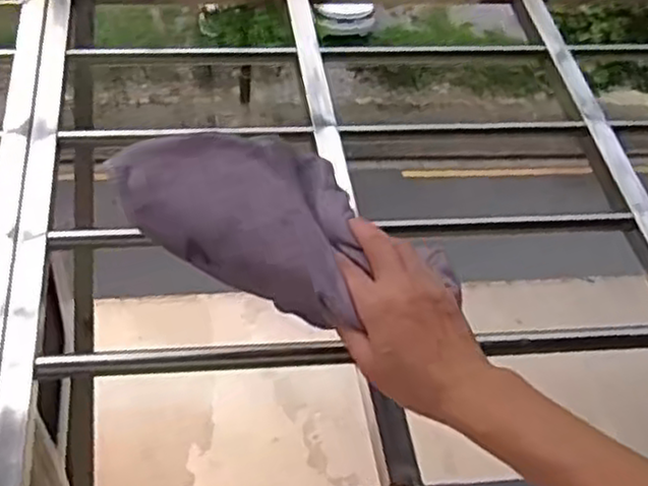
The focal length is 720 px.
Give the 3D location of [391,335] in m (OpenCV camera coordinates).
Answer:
(0.037, 0.052, 0.461)

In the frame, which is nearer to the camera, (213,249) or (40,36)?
(213,249)

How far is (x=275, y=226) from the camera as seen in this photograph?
1.573ft

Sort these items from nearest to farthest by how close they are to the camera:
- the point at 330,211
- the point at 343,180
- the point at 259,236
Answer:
1. the point at 259,236
2. the point at 330,211
3. the point at 343,180

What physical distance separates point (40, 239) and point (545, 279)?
1.618 m

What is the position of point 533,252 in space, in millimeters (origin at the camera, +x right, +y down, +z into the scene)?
(528, 8, 1999)

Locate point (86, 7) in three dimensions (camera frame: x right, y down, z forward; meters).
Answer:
(-0.272, -0.268, 0.766)

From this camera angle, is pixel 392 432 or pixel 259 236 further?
pixel 392 432

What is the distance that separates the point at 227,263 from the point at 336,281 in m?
0.072

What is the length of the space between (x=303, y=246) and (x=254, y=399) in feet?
4.149

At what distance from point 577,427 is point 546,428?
0.015 metres

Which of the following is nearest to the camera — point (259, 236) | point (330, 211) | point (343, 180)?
point (259, 236)

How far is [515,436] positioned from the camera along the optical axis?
417 mm

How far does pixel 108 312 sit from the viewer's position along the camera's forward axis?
1681 mm

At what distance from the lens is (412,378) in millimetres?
453

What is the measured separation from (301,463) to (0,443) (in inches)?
47.65

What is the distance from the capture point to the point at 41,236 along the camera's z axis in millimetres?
598

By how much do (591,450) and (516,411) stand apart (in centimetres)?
4.0

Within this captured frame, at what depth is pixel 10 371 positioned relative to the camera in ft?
1.775

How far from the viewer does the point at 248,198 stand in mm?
480

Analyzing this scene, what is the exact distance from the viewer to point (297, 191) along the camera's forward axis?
1.700 feet

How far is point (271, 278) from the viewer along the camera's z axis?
1.585ft

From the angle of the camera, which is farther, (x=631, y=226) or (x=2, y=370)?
(x=631, y=226)
